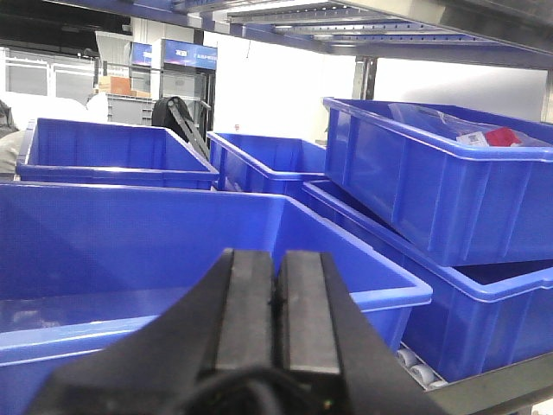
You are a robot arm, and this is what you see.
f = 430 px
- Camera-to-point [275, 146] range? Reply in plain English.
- Point [275, 146] has a depth from the camera of 133.0 centimetres.
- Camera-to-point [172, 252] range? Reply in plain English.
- Point [172, 252] has a depth from the camera of 66.5 centimetres.
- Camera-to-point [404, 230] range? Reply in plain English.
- Point [404, 230] has a depth from the camera of 65.0 centimetres.
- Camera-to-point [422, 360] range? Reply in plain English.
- Point [422, 360] has a depth from the camera of 60.8 centimetres.
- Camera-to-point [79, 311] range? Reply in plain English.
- Point [79, 311] has a depth from the camera of 59.2 centimetres.
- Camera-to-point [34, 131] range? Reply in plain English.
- Point [34, 131] has a depth from the camera of 98.6 centimetres.
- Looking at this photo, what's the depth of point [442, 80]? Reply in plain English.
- The depth of point [442, 80] is 113.7 centimetres.
